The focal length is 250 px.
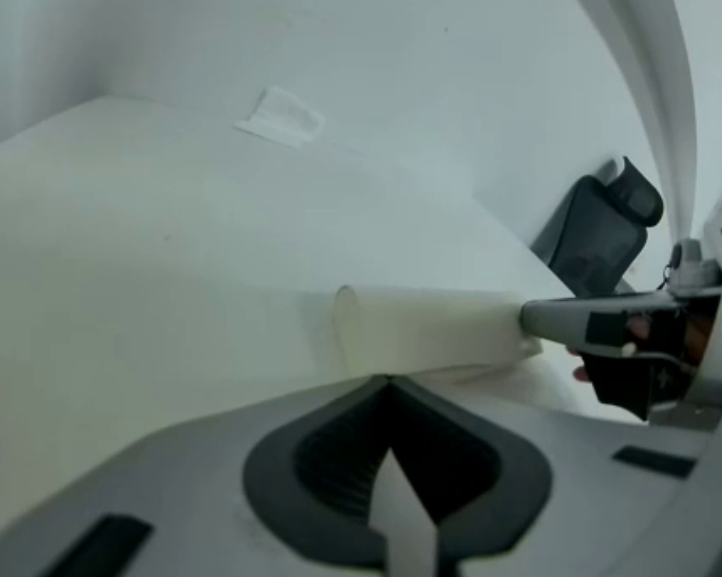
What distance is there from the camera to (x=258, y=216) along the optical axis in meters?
0.20

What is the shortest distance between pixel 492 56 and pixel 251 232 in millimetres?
547

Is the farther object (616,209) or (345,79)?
(616,209)

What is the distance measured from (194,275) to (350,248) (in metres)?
0.12

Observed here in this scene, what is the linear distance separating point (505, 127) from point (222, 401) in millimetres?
672

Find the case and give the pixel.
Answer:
[428, 328]

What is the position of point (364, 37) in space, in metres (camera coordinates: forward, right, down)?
(0.290, -0.007, -0.397)

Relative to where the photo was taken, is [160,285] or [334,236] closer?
[160,285]

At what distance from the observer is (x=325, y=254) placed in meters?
0.20

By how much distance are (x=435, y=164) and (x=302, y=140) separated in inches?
11.42

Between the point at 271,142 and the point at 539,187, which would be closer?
the point at 271,142

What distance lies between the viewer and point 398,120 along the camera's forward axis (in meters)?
0.41

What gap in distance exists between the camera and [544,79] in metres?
0.37

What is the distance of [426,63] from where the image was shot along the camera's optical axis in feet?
1.09

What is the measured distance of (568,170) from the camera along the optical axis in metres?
0.59

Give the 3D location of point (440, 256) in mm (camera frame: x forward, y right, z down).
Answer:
(275, 89, -35)

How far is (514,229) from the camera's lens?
727 millimetres

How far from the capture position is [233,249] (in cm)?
17.0
